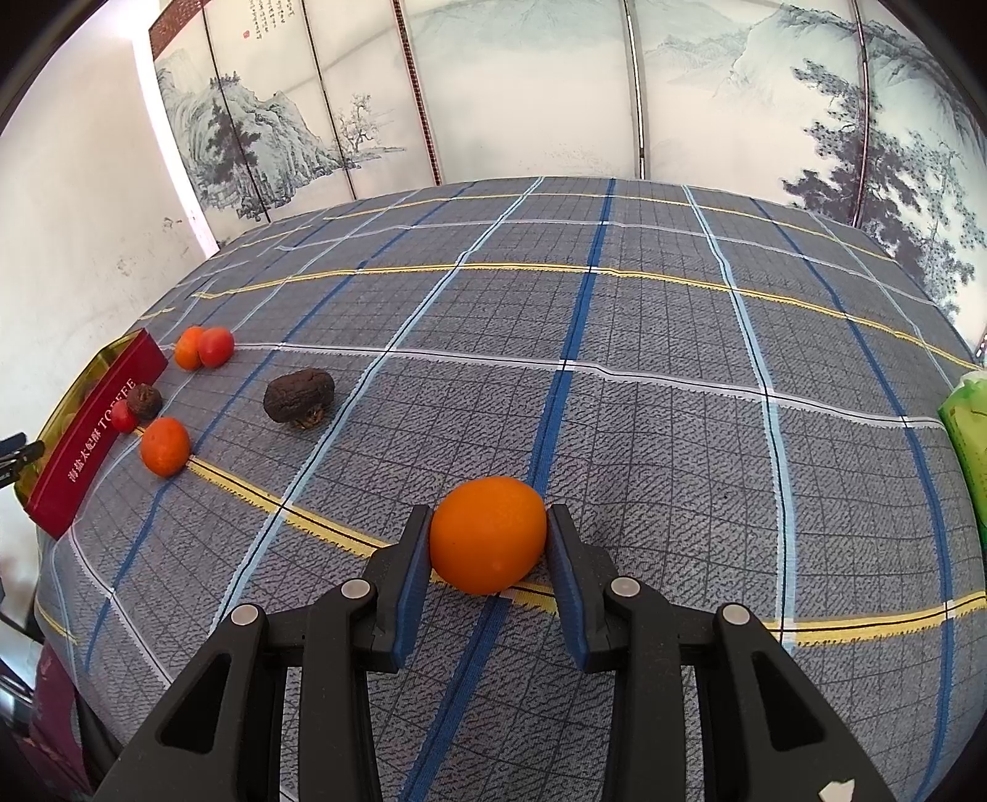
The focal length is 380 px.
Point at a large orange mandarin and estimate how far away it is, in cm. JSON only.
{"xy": [488, 530], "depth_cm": 10.2}
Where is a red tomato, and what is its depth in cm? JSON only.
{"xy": [214, 340], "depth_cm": 24.6}
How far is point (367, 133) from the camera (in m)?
0.850
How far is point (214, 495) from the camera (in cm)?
16.5
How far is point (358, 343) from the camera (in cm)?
23.5
